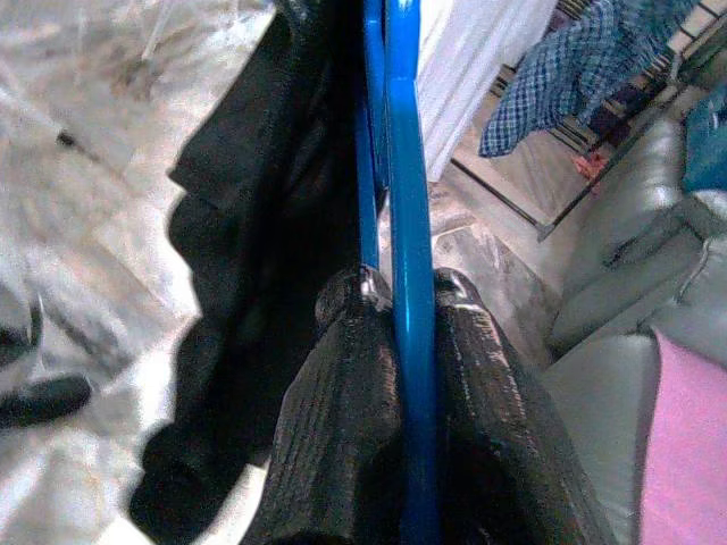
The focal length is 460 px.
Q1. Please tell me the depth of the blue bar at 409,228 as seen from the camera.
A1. 8.0 cm

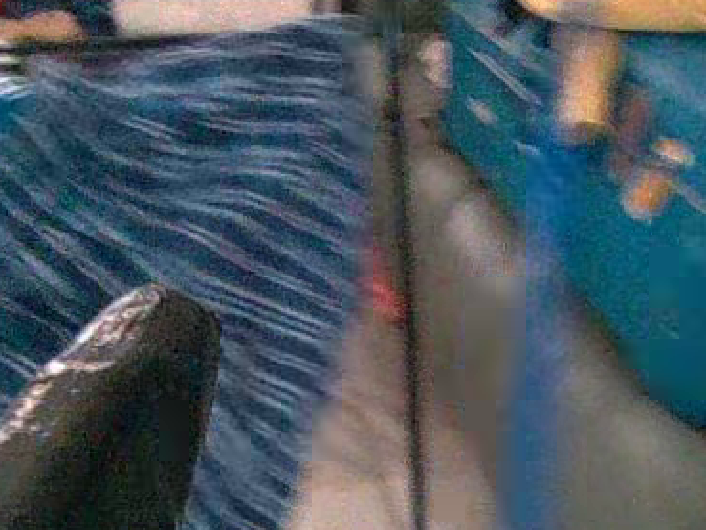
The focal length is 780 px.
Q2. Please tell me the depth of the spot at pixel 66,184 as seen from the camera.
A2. 26.7 cm

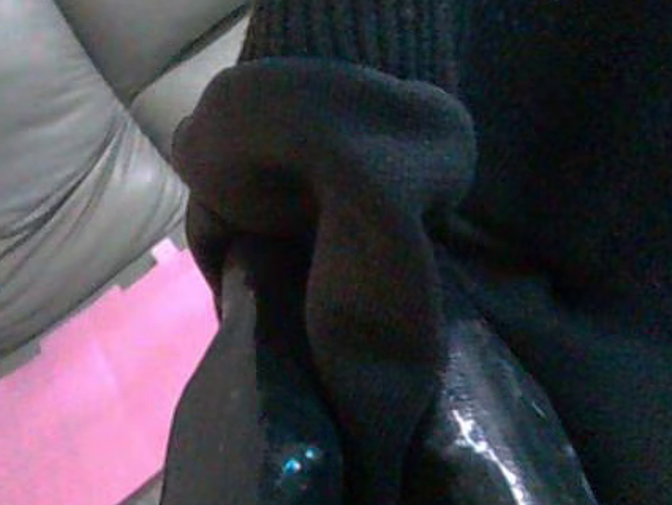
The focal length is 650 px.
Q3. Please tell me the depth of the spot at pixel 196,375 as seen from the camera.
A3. 6.7 cm

